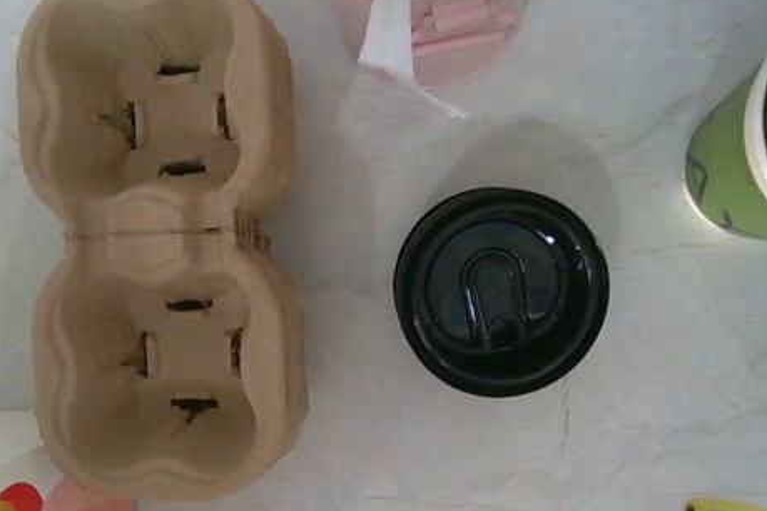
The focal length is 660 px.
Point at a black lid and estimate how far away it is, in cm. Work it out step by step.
Position in the image: (502, 273)
Endpoints: (395, 292), (609, 292)
Apparent size = 609 − 395 = 214 px
Actual size ≈ 9.1 cm
Distance = focal length × actual size ÷ apparent size = 660 × 9.1 ÷ 214 = 28.1 cm
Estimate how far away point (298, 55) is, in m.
0.336
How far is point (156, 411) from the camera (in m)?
0.303
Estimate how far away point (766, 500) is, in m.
0.305
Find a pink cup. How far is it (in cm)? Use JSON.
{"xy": [465, 25], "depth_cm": 23.0}
